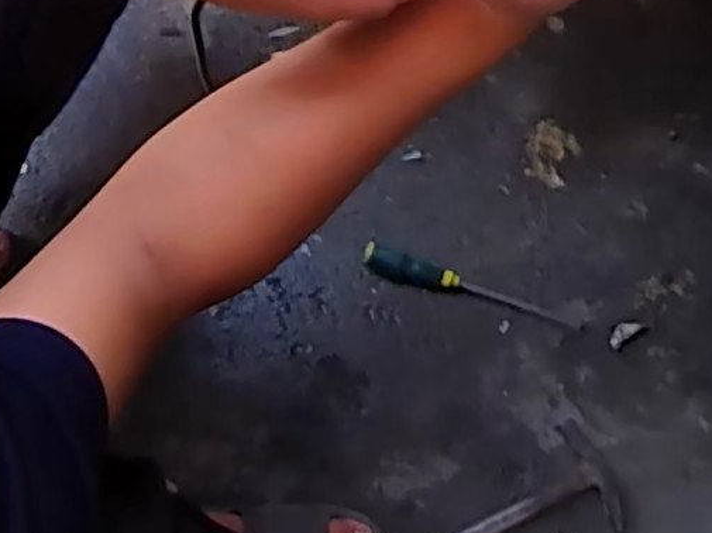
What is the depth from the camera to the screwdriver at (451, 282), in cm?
87.2
